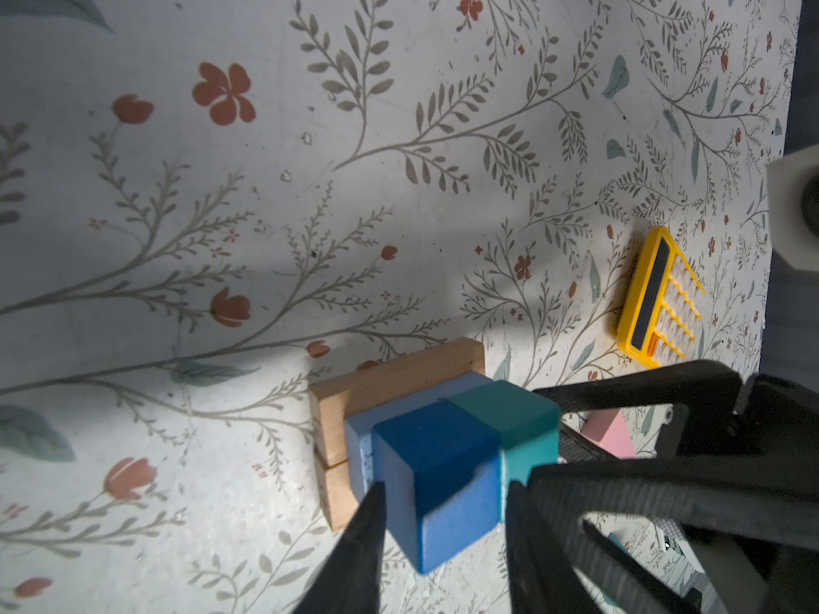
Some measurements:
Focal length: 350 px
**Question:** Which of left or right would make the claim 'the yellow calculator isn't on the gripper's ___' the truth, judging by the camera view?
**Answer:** left

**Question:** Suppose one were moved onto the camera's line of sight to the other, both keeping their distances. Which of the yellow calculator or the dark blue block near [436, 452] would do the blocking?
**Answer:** the dark blue block

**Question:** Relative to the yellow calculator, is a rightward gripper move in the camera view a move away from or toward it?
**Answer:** toward

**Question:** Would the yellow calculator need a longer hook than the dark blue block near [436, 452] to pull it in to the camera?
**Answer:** yes

